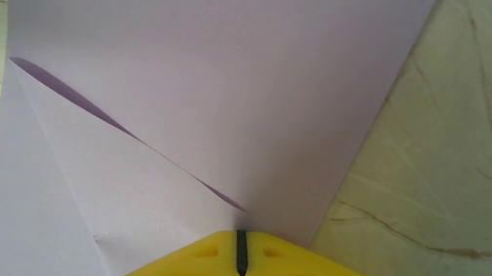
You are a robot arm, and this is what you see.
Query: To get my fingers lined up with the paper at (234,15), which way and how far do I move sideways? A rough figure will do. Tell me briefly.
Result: For the paper at (234,15): 2 millimeters to the left.
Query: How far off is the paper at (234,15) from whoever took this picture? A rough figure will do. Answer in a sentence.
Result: The depth is 74 millimeters.
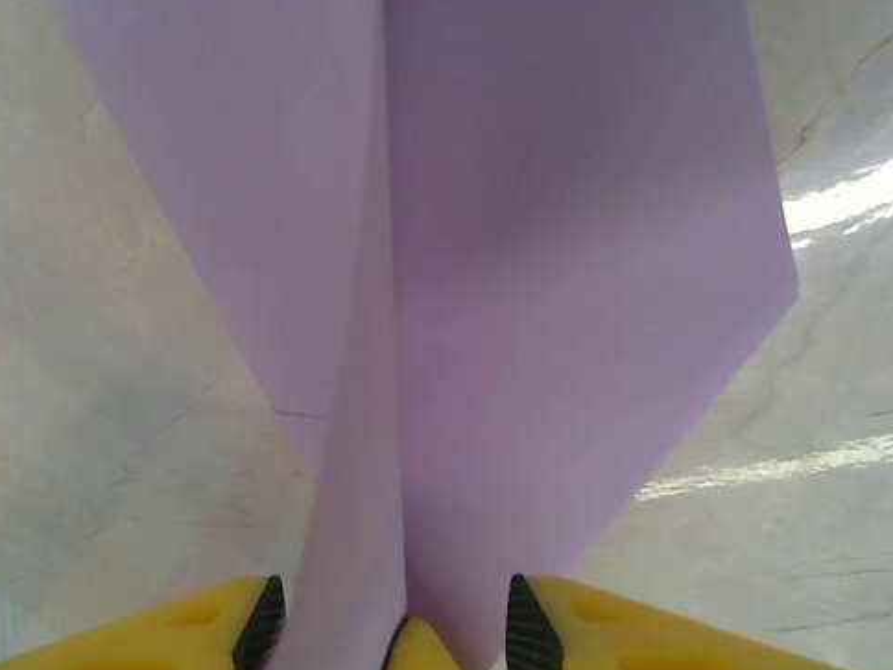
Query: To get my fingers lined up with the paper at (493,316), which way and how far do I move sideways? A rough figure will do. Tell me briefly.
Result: For the paper at (493,316): 18 millimeters to the right.
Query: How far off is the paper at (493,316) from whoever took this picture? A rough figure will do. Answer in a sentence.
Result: The depth is 131 millimeters.
